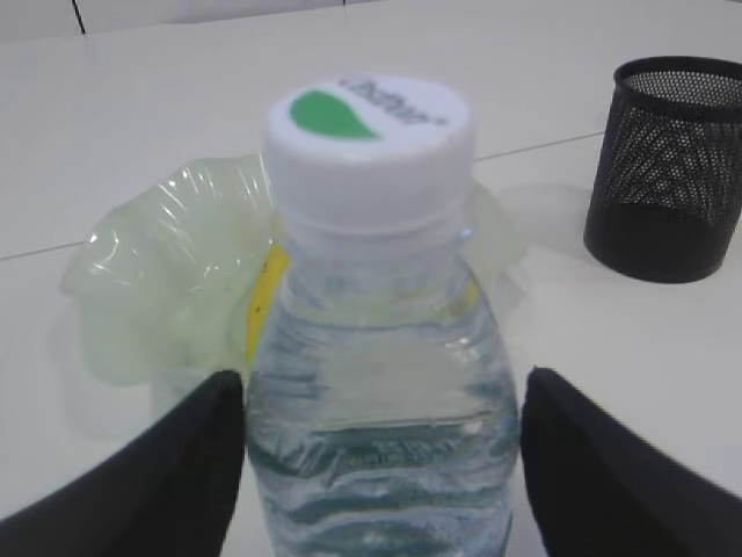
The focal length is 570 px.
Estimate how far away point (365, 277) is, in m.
0.086
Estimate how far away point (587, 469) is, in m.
0.086
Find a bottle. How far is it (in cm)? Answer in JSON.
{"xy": [372, 173], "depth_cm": 7.5}
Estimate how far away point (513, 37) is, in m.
0.736
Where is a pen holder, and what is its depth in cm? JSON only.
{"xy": [678, 173], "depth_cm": 29.4}
